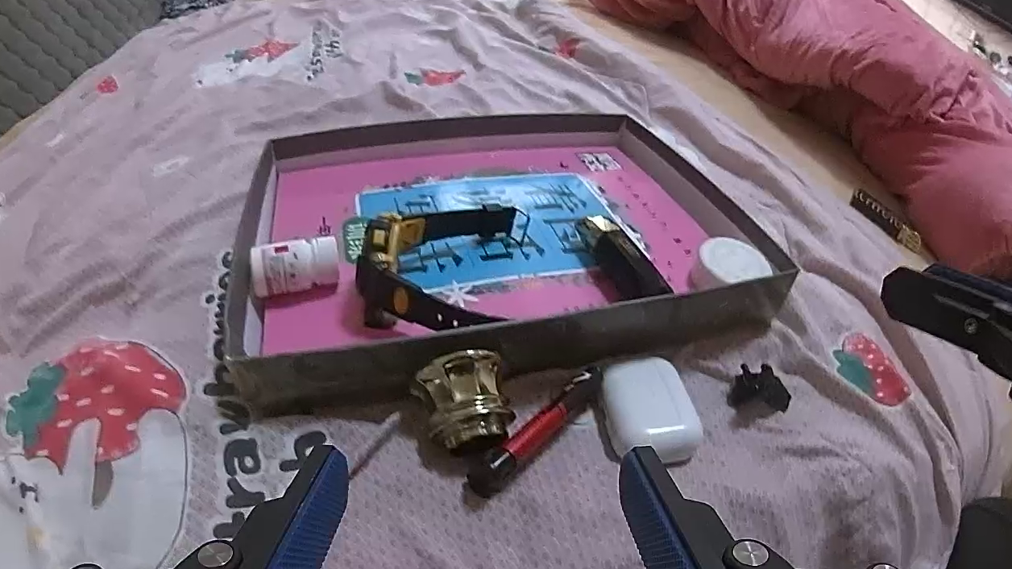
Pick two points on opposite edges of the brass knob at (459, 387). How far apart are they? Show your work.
Actual span ≈ 4.1 cm
Edge pixels: (450, 354), (476, 449)
Span in the image = √((476 − 450)² + (449 − 354)²) = 98 px
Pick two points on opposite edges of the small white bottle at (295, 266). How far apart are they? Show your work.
Actual span ≈ 2.8 cm
Edge pixels: (290, 239), (300, 292)
Span in the image = √((300 − 290)² + (292 − 239)²) = 54 px
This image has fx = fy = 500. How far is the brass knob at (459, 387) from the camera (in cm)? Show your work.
Depth = focal length × actual span / span in the image = 500 × 4.1 / 98 = 20.9 cm
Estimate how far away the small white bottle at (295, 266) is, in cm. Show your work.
Depth = focal length × actual span / span in the image = 500 × 2.8 / 54 = 25.9 cm
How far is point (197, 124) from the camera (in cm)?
41.2
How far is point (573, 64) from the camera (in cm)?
59.2
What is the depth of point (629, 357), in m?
0.25
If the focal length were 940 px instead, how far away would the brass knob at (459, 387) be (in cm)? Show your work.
Depth = focal length × actual span / span in the image = 940 × 4.1 / 98 = 39.3 cm
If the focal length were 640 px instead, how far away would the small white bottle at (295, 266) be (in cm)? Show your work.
Depth = focal length × actual span / span in the image = 640 × 2.8 / 54 = 33.2 cm
